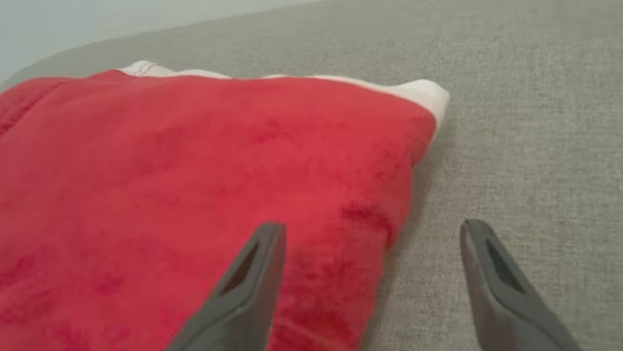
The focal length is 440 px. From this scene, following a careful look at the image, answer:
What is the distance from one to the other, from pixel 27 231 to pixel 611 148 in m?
0.19

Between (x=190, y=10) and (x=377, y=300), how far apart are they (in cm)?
57.7

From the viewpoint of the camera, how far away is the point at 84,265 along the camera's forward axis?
5.59 inches

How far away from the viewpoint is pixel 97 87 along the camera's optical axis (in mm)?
196

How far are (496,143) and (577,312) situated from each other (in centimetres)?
7.3

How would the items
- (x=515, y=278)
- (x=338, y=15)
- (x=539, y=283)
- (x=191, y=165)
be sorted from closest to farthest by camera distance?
(x=515, y=278), (x=539, y=283), (x=191, y=165), (x=338, y=15)

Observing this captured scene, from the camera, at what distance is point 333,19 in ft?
1.01

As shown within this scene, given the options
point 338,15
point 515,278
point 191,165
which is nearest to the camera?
point 515,278

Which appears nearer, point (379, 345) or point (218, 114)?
point (379, 345)

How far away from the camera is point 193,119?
16.3 cm

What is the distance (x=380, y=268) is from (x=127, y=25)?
663mm

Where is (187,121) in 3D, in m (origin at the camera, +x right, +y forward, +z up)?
(-0.041, 0.163, 0.018)

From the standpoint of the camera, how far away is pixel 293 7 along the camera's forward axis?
1.166ft

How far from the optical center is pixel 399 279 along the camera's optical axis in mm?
139

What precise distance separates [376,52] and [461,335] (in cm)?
17.1

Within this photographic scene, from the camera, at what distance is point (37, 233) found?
0.494 ft

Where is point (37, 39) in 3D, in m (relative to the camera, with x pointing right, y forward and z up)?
(-0.424, 0.788, 0.210)

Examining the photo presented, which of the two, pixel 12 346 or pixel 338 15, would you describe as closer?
pixel 12 346

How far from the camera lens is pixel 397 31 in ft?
0.84

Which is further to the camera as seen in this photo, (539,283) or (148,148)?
(148,148)

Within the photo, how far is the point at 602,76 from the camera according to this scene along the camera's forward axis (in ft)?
0.53

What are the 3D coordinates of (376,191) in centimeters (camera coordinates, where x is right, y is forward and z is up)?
(2.0, 13.2, -0.5)

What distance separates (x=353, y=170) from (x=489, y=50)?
11.6 centimetres
